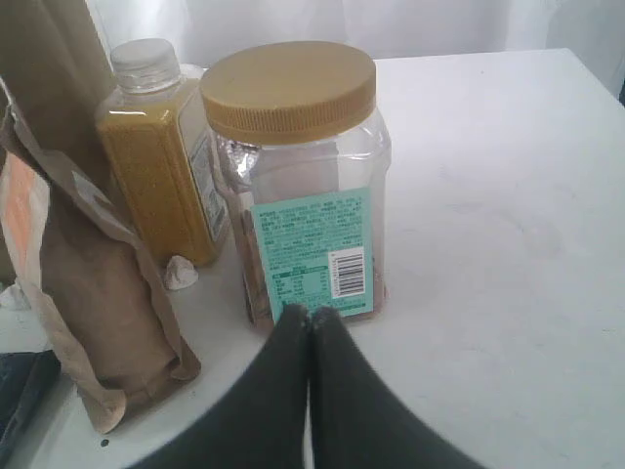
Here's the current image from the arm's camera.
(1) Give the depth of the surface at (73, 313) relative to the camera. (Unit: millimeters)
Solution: 234 millimeters
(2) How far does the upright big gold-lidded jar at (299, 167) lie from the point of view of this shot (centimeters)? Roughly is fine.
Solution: 24 centimeters
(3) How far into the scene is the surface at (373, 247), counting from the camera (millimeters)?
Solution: 283 millimeters
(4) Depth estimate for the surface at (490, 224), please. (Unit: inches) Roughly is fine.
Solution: 15 inches
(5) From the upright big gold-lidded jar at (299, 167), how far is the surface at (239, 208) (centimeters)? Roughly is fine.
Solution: 4 centimeters
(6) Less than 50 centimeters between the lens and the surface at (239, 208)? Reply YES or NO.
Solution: YES
